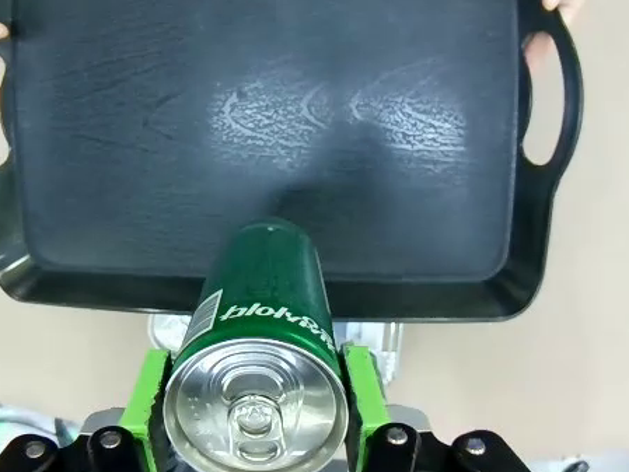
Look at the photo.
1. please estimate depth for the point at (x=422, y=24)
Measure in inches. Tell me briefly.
Roughly 11.7 inches.
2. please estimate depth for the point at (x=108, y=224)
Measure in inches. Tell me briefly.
Roughly 13.5 inches.
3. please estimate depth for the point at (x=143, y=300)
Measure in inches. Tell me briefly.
Roughly 13.1 inches.
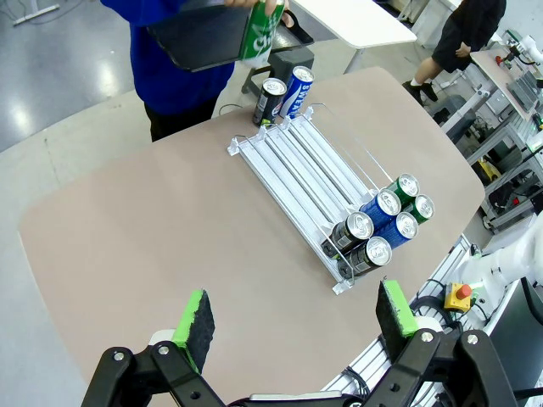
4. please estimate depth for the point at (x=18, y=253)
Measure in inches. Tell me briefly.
Roughly 44.2 inches.
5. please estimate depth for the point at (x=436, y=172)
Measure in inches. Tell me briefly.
Roughly 32.4 inches.
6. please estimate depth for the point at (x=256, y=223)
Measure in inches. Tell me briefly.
Roughly 23.6 inches.
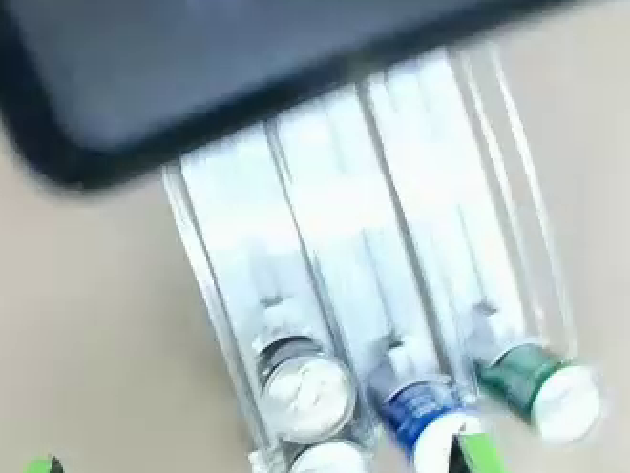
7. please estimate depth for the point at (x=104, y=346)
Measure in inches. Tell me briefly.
Roughly 19.4 inches.
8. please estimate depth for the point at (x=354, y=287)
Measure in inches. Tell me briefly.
Roughly 20.0 inches.
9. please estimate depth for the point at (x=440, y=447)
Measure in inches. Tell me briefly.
Roughly 14.9 inches.
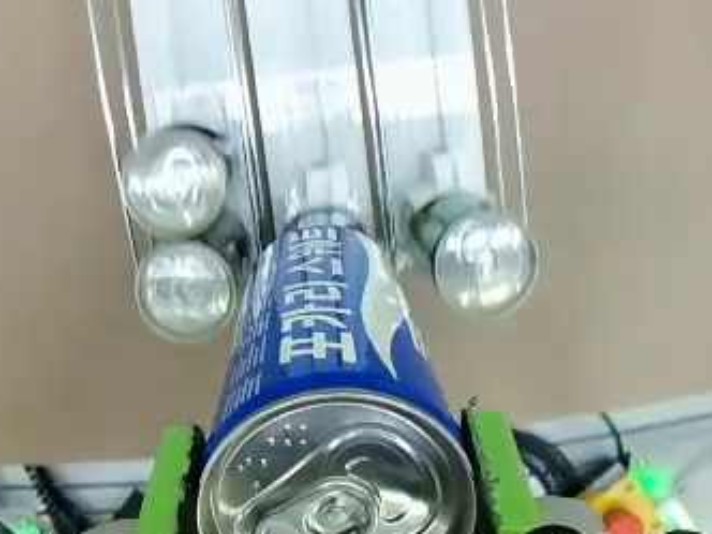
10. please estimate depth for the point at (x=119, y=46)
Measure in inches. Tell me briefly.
Roughly 18.6 inches.
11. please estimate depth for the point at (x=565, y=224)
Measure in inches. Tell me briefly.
Roughly 20.5 inches.
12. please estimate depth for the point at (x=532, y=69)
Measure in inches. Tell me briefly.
Roughly 19.4 inches.
